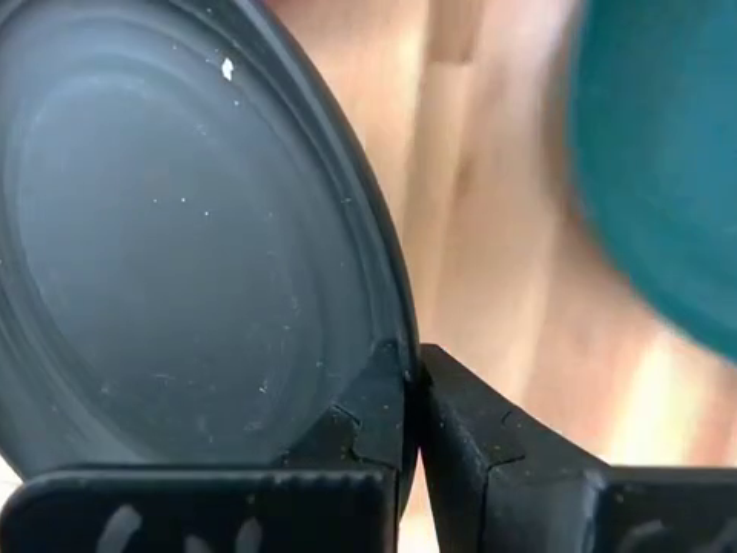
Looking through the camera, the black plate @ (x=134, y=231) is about 5.5 in away.
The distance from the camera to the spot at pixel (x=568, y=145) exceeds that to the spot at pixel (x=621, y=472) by 6.0 in.
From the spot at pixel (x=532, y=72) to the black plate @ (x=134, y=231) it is 5.9 in.
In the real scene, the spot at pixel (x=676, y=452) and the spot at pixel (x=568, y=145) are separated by 5.2 in, point to point.
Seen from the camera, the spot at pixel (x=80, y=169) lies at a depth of 5.5 in.
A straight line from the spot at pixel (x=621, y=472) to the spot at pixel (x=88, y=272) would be 6.1 in long.
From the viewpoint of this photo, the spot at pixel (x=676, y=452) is 7.8 in away.
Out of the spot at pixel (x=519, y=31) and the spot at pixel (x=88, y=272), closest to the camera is the spot at pixel (x=88, y=272).
